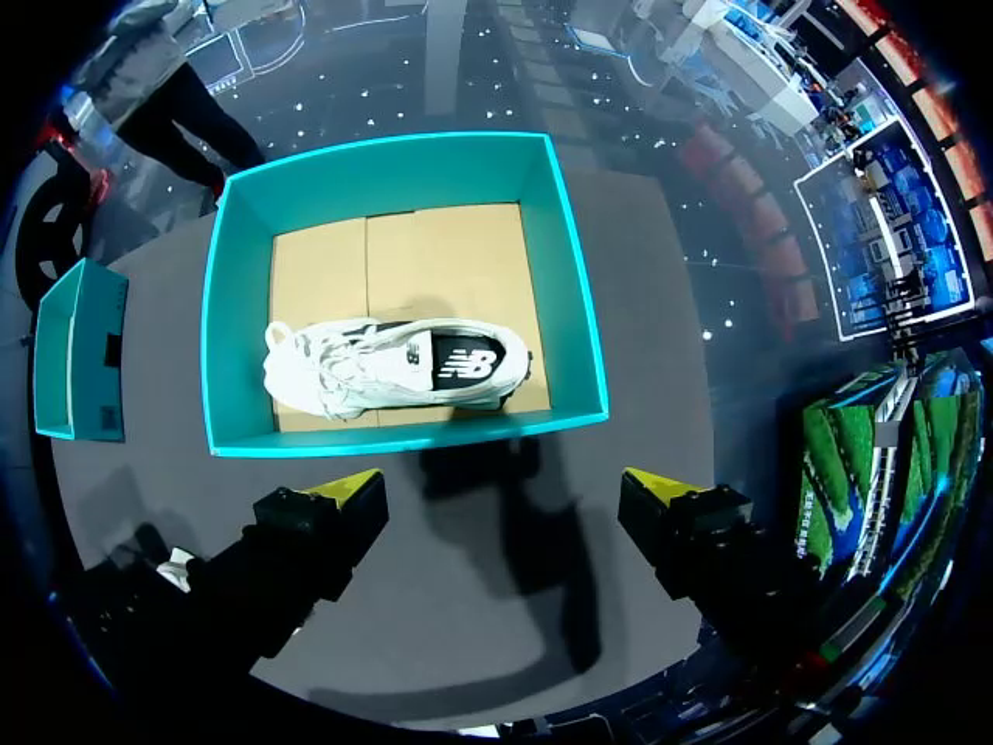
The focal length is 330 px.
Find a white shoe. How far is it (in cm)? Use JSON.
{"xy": [394, 365], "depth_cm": 28.2}
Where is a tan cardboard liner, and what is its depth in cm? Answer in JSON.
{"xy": [449, 256], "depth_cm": 40.3}
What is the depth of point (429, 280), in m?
0.40
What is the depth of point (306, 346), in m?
0.30
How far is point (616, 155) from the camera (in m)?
0.52
